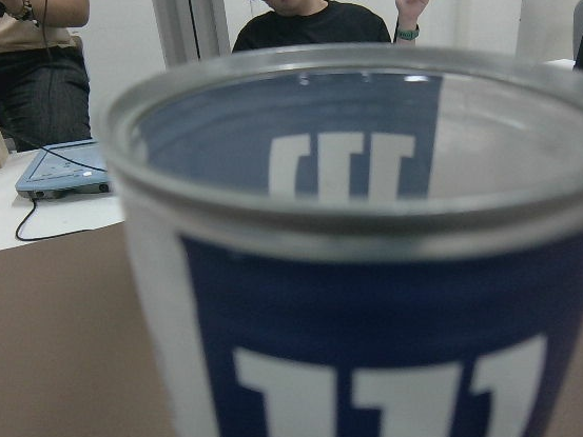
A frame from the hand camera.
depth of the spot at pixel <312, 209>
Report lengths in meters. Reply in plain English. The distance between the lens and the spot at pixel <312, 209> is 0.135 m.
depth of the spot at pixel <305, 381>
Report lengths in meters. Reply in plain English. The distance between the lens and the spot at pixel <305, 381> is 0.146 m.
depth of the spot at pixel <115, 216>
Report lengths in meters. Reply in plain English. The distance between the lens and the spot at pixel <115, 216> is 0.795 m.
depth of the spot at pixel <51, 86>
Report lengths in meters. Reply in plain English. The distance between the lens and the spot at pixel <51, 86> is 1.319 m.
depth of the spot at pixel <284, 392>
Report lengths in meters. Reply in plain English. The distance between the lens and the spot at pixel <284, 392> is 0.148 m.
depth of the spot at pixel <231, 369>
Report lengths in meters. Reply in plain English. The distance between the lens and the spot at pixel <231, 369> is 0.153 m.
